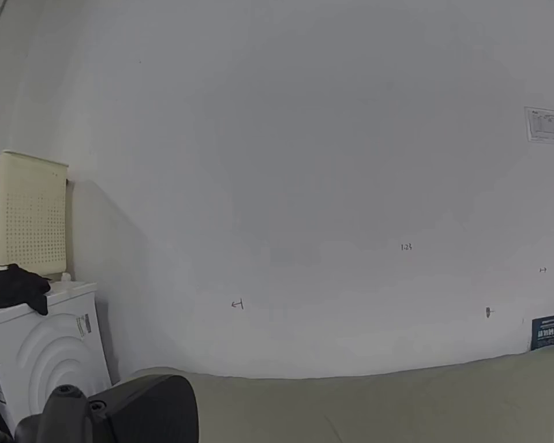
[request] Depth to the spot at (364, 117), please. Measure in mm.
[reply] 1165 mm
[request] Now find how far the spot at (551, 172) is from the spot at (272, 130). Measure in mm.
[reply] 1181 mm
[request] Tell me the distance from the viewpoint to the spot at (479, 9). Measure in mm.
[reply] 1082 mm
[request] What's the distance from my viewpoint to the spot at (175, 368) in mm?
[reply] 1241 mm
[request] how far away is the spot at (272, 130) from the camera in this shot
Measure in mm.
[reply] 1225 mm
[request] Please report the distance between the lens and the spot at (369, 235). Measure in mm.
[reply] 1152 mm
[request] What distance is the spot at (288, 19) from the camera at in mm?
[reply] 1229 mm
